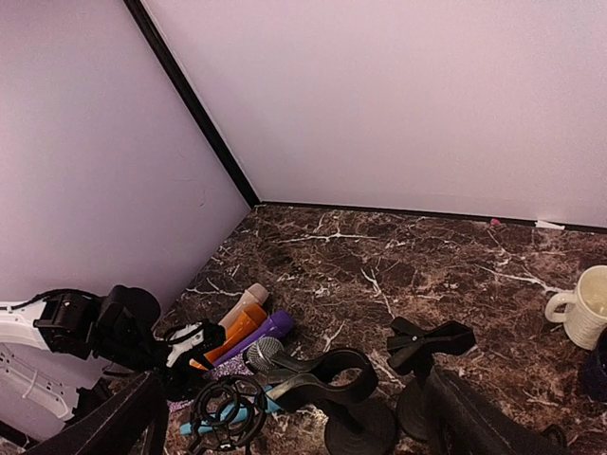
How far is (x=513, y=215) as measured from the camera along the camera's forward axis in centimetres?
57.2

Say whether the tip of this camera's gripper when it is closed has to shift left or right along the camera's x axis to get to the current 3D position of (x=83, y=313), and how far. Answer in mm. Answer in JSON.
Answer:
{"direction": "left", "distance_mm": 284}

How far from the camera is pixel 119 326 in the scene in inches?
14.34

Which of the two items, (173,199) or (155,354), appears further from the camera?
(173,199)

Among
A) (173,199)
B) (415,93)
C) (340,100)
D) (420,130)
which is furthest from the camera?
(173,199)

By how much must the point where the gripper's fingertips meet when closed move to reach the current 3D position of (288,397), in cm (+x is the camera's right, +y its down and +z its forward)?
(-0.6, 9.8, 16.9)

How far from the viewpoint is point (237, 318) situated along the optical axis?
0.628 meters

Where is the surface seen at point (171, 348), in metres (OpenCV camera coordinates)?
(-0.181, 0.175, 0.430)

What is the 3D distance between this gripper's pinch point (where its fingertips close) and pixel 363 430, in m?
0.387

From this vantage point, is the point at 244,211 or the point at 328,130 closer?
the point at 328,130

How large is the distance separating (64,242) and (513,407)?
3.049 feet

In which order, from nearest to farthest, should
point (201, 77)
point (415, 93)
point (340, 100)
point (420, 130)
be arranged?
1. point (415, 93)
2. point (420, 130)
3. point (340, 100)
4. point (201, 77)

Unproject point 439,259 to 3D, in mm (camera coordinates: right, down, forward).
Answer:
(276, 59, 577)

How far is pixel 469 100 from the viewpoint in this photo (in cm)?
47.7

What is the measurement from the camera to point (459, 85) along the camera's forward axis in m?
0.468

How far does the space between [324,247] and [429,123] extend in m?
0.357

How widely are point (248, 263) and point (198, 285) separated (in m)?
0.157

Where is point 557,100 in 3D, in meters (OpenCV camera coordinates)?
(0.420, -0.204, 0.375)

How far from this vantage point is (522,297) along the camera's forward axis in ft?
1.444

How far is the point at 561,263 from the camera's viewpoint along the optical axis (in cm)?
43.8

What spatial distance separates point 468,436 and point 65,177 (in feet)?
2.732

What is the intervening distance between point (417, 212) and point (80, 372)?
3.067 feet

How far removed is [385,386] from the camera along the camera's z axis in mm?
446

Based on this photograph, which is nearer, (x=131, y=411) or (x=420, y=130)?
(x=131, y=411)

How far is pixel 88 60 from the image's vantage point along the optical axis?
622 millimetres

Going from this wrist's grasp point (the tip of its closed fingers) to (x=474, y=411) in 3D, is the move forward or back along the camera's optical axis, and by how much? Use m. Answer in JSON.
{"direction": "back", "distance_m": 0.029}

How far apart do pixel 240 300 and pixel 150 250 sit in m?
0.328
